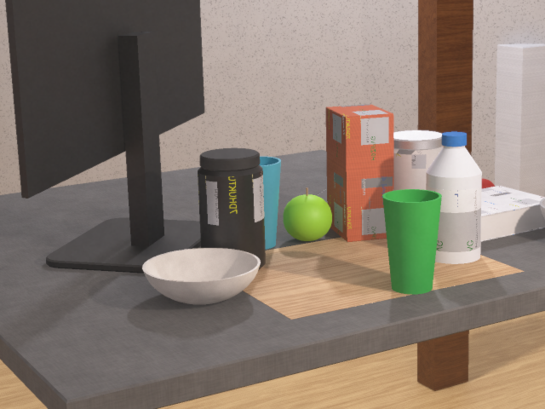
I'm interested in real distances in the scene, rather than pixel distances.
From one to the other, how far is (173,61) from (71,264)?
1.151ft

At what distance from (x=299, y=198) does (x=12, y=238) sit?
404 mm

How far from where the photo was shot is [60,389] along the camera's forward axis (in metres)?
1.018

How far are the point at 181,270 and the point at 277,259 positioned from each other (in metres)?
0.147

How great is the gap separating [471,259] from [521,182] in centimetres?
264.1

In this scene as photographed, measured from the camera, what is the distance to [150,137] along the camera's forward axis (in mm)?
1432

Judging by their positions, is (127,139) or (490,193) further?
(490,193)

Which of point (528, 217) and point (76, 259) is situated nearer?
point (76, 259)

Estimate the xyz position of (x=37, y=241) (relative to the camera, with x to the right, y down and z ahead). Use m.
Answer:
(-0.319, 0.050, 1.519)

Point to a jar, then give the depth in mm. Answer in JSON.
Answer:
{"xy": [232, 201], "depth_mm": 1313}

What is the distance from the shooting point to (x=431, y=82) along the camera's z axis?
3.002 m

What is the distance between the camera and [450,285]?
1.280 meters

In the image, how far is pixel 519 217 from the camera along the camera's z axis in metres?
1.484

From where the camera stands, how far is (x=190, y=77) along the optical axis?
64.65 inches

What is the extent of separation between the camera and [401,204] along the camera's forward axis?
1222 millimetres

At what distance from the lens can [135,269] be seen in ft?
4.469

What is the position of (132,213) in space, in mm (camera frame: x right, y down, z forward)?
(-180, 12, 1437)

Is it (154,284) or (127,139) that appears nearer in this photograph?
(154,284)

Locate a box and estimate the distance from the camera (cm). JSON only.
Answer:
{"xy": [358, 169], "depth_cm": 145.1}
